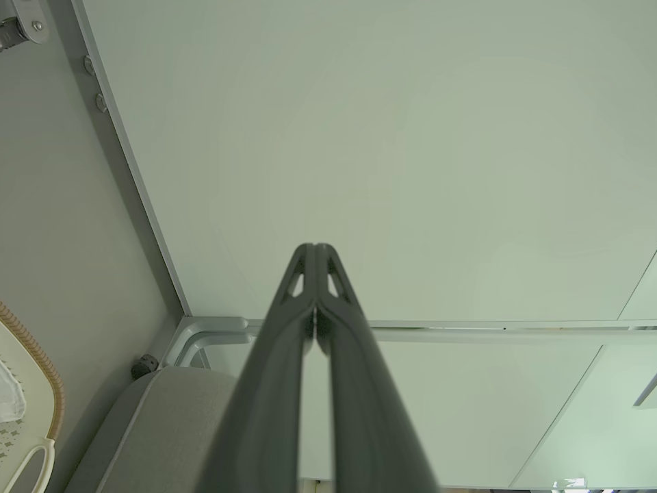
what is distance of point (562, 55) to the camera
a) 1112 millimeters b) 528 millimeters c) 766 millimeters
b
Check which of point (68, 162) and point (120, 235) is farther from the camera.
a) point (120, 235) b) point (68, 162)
a
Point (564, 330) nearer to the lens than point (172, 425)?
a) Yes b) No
b
